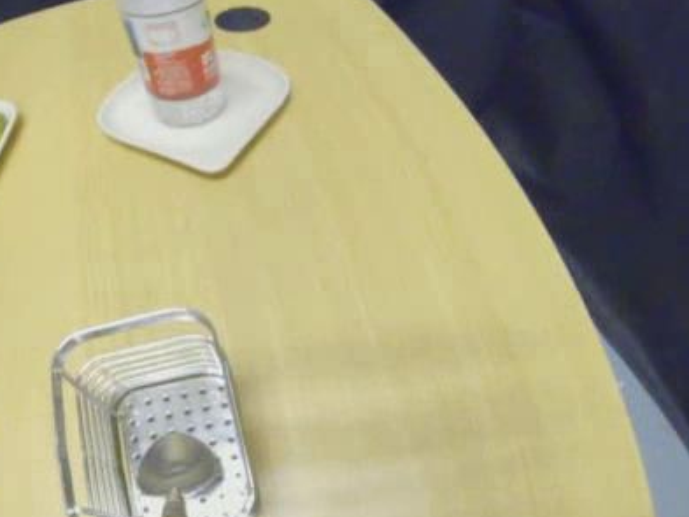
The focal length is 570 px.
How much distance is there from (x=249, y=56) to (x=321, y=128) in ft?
0.406

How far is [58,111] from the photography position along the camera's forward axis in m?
0.457

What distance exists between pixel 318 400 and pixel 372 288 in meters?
0.092

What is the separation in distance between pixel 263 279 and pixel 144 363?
0.363 feet

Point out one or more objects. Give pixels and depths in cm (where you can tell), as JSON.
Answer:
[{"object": "clear bottle", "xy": [165, 9]}, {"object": "wire cutlery holder", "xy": [155, 424]}, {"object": "white square coaster", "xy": [251, 113], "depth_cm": 44.5}]

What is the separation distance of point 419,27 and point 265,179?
68.8cm

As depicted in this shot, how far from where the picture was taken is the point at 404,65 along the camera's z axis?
51.3 centimetres

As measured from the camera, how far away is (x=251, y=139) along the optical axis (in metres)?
0.437

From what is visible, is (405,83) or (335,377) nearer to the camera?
(335,377)

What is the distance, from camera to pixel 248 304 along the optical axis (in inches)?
13.83

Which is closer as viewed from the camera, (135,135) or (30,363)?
(30,363)

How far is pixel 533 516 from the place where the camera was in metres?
0.284

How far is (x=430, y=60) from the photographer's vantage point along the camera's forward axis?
988 millimetres

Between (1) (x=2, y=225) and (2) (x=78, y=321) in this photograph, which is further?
(1) (x=2, y=225)

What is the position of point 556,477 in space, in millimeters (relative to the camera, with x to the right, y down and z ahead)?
(136, 139, 299)

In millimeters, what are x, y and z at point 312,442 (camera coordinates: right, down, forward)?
(-15, 117, 301)

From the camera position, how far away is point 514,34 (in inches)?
37.07

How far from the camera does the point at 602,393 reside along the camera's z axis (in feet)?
1.097
